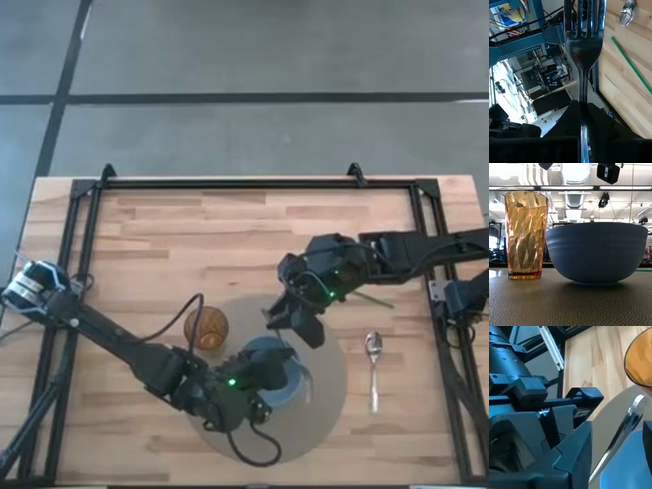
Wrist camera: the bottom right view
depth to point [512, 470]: 14.7cm
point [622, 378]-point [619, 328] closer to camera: Point [622, 378]
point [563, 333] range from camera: 61.9cm
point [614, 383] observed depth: 44.9cm
